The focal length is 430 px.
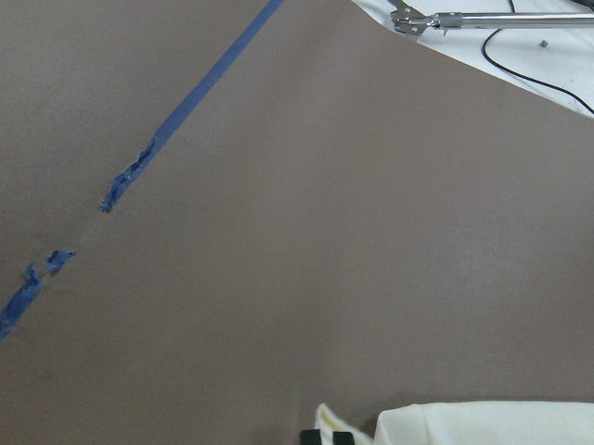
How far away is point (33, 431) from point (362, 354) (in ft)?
0.509

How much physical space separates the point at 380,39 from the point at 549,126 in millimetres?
153

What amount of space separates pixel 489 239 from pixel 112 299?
226 millimetres

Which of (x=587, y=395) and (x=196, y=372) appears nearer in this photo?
(x=196, y=372)

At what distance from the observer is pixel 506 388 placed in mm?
229

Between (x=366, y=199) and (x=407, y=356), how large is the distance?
9.9 centimetres

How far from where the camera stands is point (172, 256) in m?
0.236

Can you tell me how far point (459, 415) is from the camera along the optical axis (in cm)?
21.7

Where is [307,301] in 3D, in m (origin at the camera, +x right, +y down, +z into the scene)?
(0.006, 0.042, 0.236)

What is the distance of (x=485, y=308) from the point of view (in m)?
0.252

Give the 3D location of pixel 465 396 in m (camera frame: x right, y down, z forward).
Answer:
(0.087, 0.089, 0.224)

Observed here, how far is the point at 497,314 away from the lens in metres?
0.251

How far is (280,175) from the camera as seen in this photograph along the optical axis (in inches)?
10.81

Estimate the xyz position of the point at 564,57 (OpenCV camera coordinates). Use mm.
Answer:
(358, -225, 575)

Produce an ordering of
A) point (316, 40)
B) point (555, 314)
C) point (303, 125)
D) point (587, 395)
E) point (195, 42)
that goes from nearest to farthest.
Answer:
point (587, 395), point (555, 314), point (303, 125), point (195, 42), point (316, 40)

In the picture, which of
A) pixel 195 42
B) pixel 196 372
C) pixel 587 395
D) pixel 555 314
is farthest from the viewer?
pixel 195 42

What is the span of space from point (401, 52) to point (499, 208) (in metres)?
0.155

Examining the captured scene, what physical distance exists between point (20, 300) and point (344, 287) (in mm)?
166

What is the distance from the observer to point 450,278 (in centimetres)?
25.8

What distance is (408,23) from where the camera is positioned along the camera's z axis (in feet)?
1.675

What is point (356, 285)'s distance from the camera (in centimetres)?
24.6

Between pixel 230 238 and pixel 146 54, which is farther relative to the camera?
pixel 146 54
